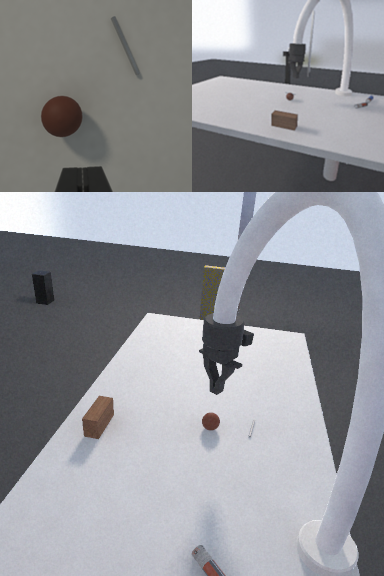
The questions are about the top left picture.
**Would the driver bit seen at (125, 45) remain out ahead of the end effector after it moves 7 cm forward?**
yes

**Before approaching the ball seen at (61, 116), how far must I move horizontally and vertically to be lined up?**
1.7 cm left, 2.0 cm up

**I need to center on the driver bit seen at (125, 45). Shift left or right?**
right

